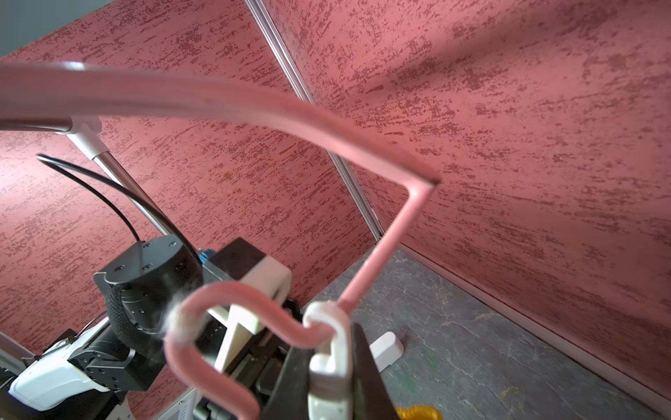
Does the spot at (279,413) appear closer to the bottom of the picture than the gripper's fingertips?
yes
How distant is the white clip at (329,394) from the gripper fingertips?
about 0.021 m
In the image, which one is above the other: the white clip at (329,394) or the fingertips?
the fingertips
